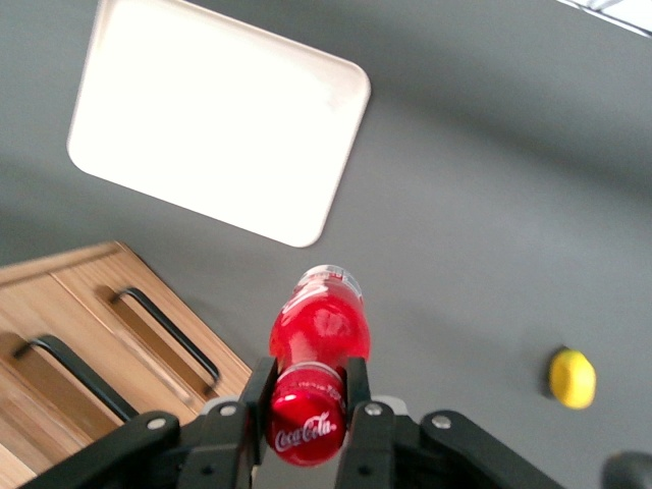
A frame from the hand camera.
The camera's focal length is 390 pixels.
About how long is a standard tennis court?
A standard tennis court is about 23.8 metres long.
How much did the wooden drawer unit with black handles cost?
The photo can't tell that.
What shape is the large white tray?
A rectangle with rounded corners.
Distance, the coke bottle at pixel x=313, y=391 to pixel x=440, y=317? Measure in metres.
Around 0.515 m
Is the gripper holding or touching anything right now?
Yes, it has a red Coca-Cola bottle between its fingers.
